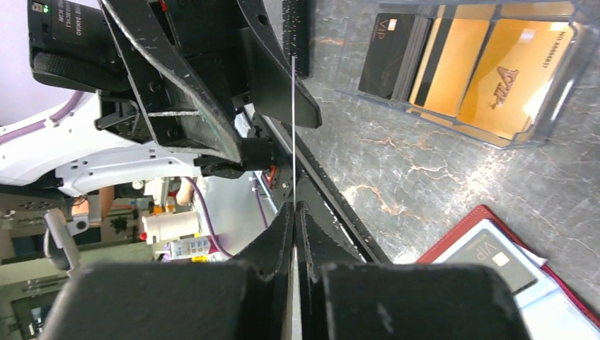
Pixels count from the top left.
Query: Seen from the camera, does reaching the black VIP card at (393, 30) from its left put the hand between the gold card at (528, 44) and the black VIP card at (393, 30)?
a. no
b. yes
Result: a.
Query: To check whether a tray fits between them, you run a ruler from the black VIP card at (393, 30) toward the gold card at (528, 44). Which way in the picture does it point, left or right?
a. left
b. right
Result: b.
